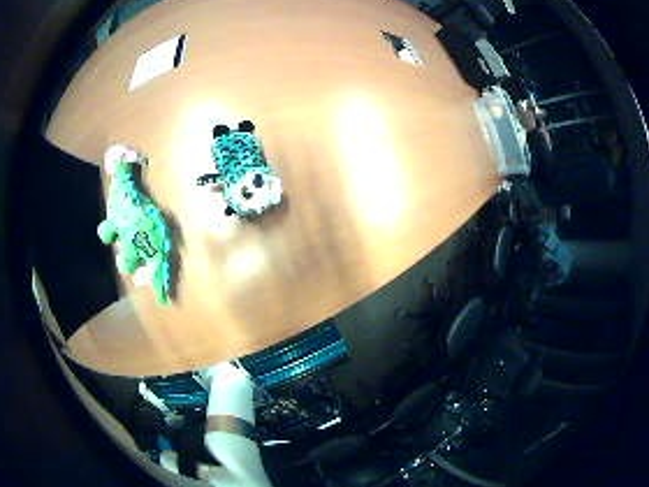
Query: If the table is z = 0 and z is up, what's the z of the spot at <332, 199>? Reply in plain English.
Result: It's 0.0 in up.
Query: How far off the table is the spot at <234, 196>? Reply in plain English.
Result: Its height is 2.7 in.
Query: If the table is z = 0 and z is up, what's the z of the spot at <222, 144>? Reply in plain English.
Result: It's 2.5 in up.
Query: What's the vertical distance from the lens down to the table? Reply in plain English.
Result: The camera is at 12.1 in.
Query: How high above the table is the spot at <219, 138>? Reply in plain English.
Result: Its height is 2.4 in.
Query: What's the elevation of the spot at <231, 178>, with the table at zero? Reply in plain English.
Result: It's 2.2 in up.
